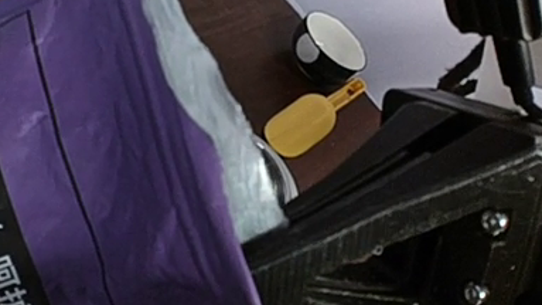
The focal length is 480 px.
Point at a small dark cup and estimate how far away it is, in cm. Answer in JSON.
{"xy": [329, 53], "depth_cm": 64.9}
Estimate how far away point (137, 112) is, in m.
0.112
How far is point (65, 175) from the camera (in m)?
0.116
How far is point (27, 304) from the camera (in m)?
0.109
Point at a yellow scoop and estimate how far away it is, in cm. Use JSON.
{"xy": [304, 122], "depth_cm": 58.3}
